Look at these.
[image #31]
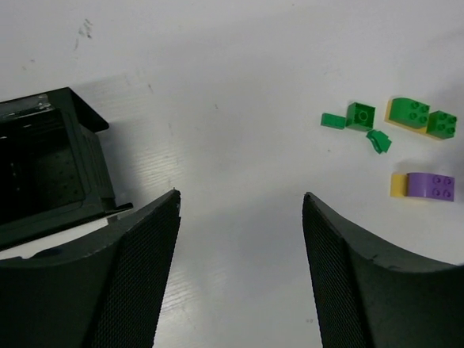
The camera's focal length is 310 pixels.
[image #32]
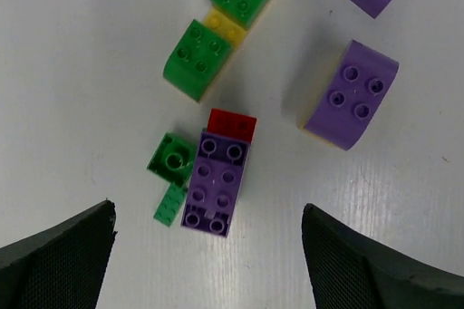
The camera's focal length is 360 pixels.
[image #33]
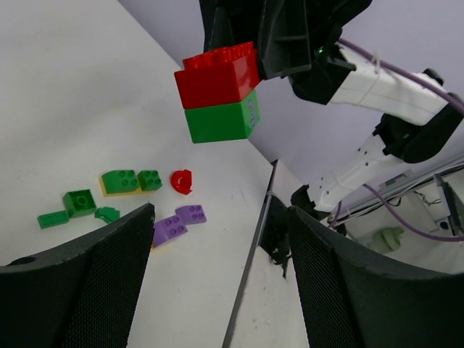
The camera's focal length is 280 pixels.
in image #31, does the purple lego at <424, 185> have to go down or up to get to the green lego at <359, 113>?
Up
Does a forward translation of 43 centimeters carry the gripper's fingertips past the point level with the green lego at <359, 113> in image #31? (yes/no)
Yes
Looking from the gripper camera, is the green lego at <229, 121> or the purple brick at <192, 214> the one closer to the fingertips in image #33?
The green lego
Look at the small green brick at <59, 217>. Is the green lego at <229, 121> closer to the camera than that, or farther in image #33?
Closer
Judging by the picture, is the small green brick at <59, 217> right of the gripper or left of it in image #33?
Left
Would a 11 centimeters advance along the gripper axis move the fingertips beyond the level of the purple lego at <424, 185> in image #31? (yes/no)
No
